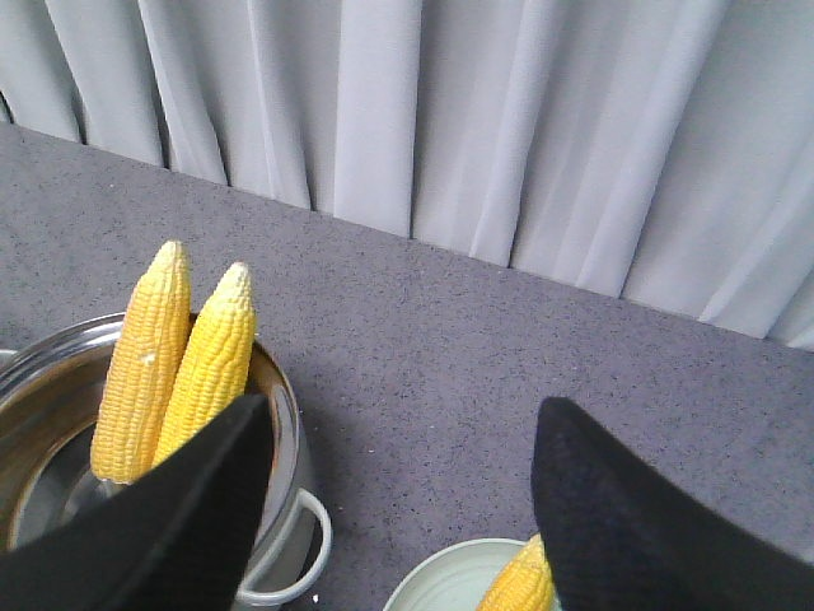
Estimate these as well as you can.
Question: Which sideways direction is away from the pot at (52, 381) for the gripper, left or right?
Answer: right

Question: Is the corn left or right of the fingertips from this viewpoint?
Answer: left

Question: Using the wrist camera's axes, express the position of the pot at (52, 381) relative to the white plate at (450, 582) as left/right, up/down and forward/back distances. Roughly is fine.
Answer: 12 inches left, 6 inches up, 0 inches back

